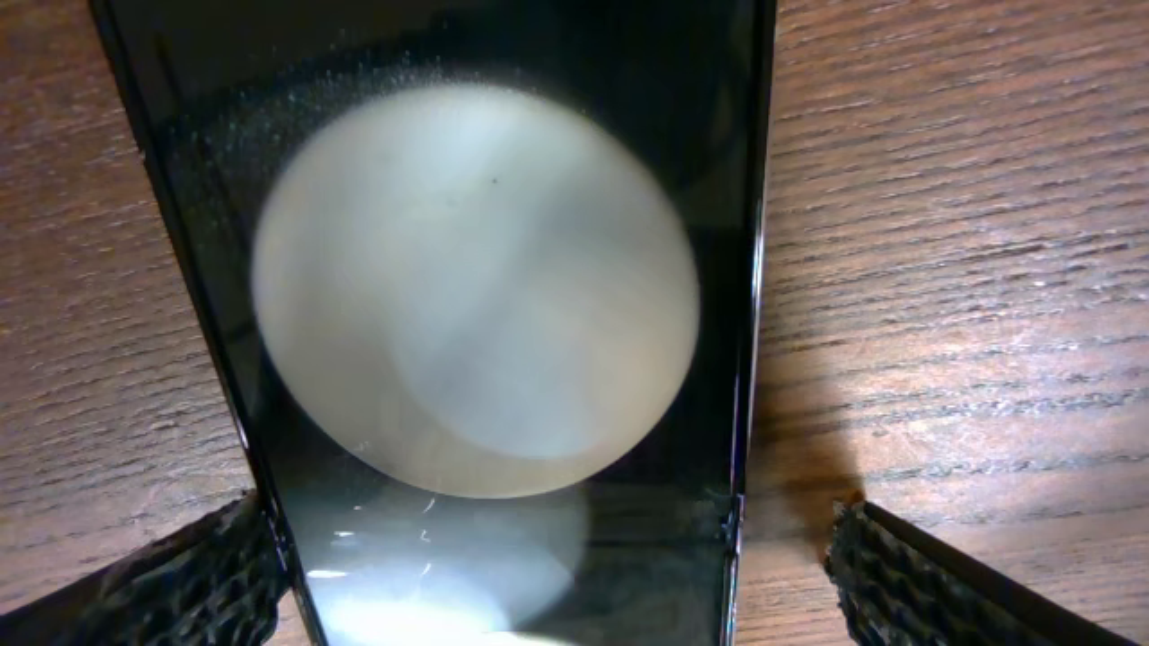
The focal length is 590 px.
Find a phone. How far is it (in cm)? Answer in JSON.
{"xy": [584, 558], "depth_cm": 9.9}
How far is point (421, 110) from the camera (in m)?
0.069
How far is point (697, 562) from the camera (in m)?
0.101
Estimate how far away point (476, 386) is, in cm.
8.1
